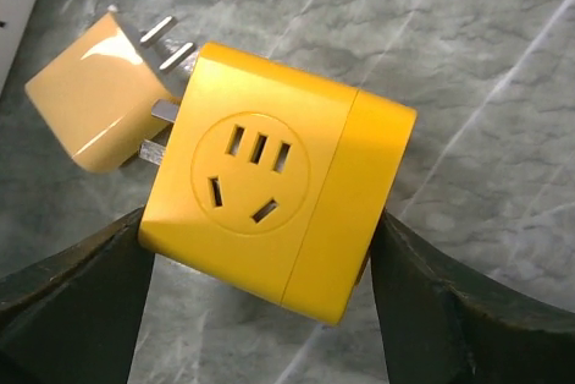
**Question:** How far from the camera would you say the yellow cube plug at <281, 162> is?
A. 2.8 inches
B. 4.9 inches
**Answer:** B

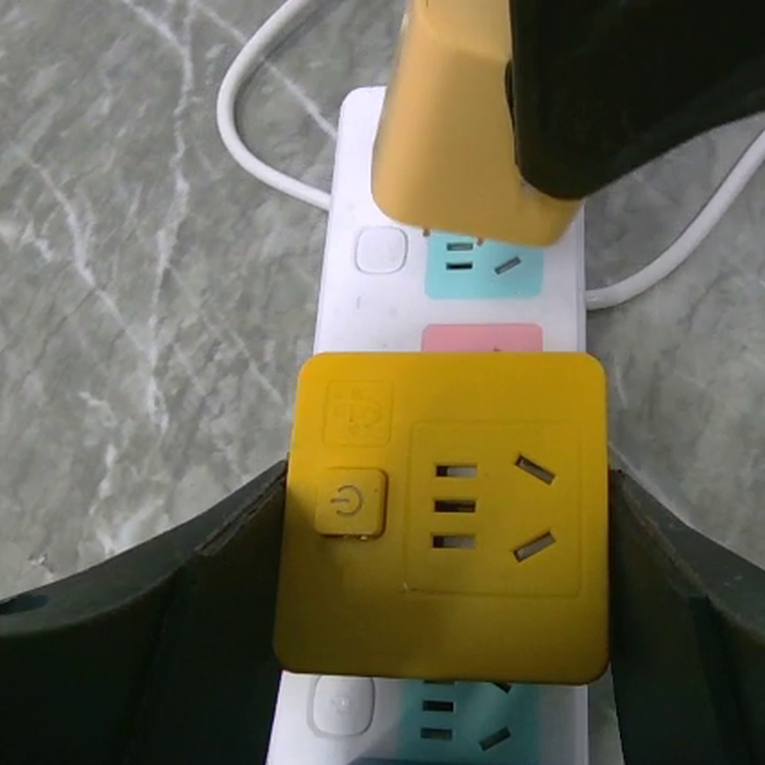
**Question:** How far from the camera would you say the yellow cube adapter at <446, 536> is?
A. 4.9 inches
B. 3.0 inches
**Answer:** A

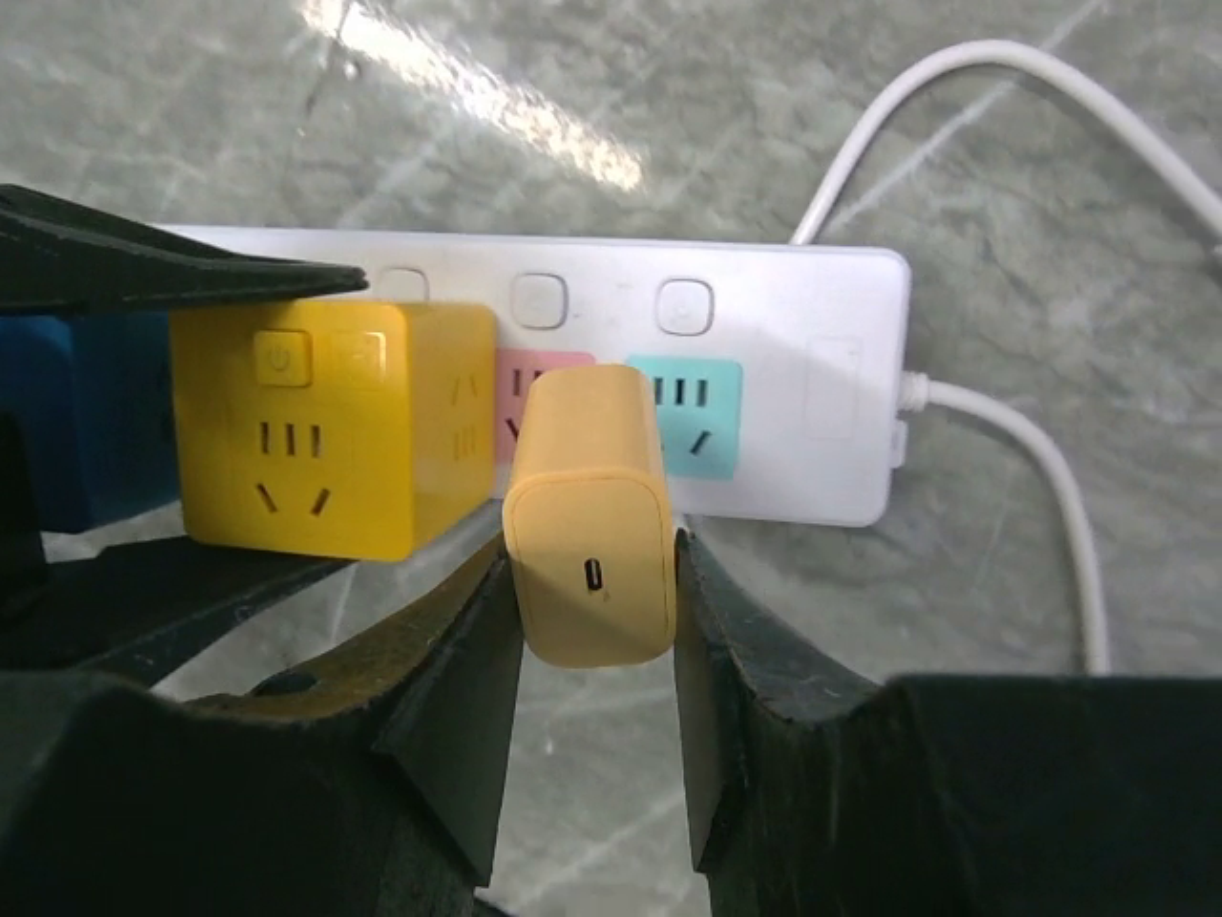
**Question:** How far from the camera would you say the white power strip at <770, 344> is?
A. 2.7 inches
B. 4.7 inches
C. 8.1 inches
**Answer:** C

